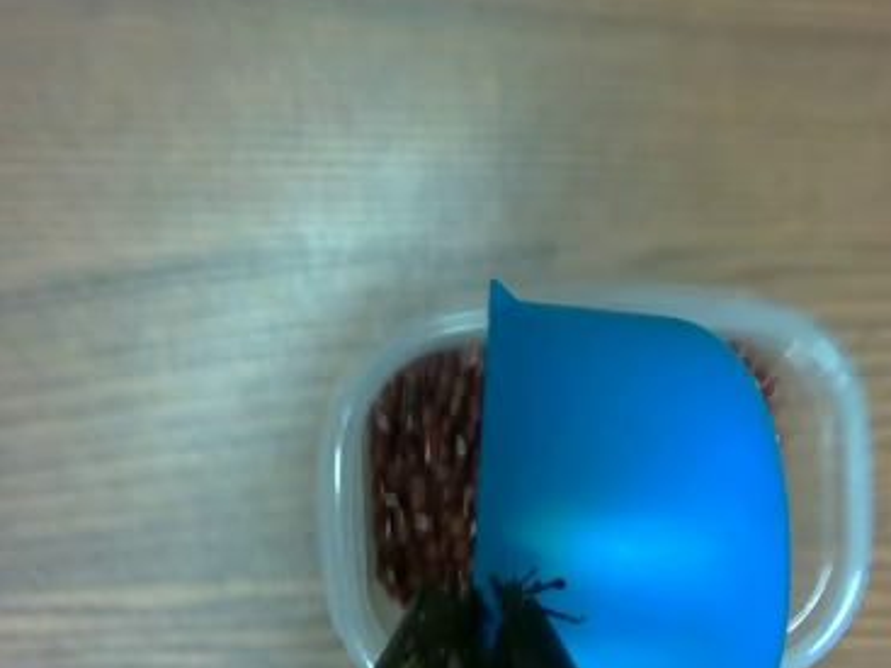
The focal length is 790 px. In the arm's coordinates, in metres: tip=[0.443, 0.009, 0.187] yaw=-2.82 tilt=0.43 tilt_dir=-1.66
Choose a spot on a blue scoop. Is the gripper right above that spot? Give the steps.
Blue scoop: at (634, 504)
Going straight down, the gripper lands at: (411, 444)
Gap right in the image ~ 0.021 m
Gap up in the image ~ 0.012 m, after correcting for the viewing angle (in raw pixels, the point is below the landing spot)
Image right, in the arm's axes = (cos(yaw), sin(yaw)) = (cos(-2.82), sin(-2.82)) = (-0.949, -0.316)
Image up, in the arm's axes = (-sin(yaw), cos(yaw)) = (0.316, -0.949)
Move = gap right * image right + gap up * image up = 0.021 * (-0.949, -0.316) + 0.012 * (0.316, -0.949) = (-0.016, -0.018) m
Target = tip + move = (0.443, 0.009) + (-0.016, -0.018) = (0.427, -0.009) m
Length of the move = sqrt((-0.016)**2 + (-0.018)**2) = 0.024 m
Lined up (within 0.02 m)? 0.024 >= 0.02, so no
